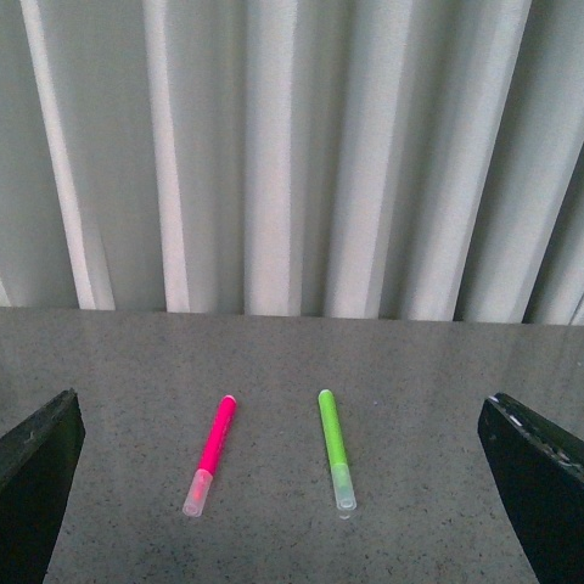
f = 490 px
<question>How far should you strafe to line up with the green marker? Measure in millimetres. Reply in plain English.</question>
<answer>It comes to 82 mm right.</answer>
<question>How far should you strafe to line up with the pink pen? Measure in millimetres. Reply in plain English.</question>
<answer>It comes to 31 mm left.</answer>
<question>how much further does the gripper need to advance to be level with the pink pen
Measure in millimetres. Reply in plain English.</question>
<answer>Approx. 207 mm.</answer>
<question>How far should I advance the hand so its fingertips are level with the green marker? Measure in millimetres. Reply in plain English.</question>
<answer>Looks like 224 mm.</answer>
